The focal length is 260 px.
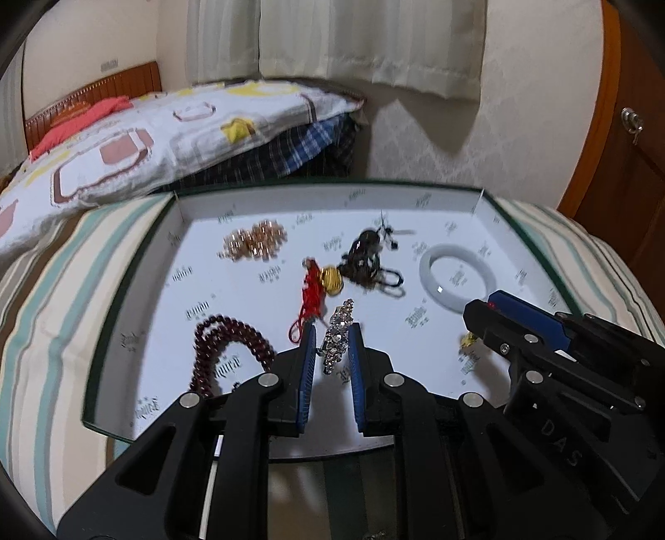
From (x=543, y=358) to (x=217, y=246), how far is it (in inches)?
8.79

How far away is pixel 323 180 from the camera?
22.4cm

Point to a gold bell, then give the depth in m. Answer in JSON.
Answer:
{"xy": [326, 281], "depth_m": 0.172}

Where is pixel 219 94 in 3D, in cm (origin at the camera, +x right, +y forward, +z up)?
(-36.1, 61.9, 55.4)

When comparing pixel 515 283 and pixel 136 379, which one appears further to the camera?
pixel 515 283

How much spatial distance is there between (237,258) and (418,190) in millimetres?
180

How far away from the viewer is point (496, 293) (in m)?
0.127

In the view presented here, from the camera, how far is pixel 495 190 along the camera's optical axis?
635mm

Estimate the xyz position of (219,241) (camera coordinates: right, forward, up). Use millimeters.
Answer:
(-97, 203, 23)

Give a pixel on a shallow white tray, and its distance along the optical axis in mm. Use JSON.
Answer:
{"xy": [493, 214], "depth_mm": 232}

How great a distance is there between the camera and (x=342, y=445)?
10.4 centimetres

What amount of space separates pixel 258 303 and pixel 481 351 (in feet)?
0.501

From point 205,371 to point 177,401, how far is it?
6.5 cm

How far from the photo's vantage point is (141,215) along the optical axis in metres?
0.232

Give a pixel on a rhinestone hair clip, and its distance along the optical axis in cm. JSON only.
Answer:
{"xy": [339, 332], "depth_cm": 13.1}

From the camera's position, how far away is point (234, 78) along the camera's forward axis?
84.7cm

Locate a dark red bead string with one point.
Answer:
[225,341]

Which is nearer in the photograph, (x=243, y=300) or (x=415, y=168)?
(x=243, y=300)

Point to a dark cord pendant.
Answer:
(366,254)

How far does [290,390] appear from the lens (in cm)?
7.5

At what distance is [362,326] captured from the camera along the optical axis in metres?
0.156
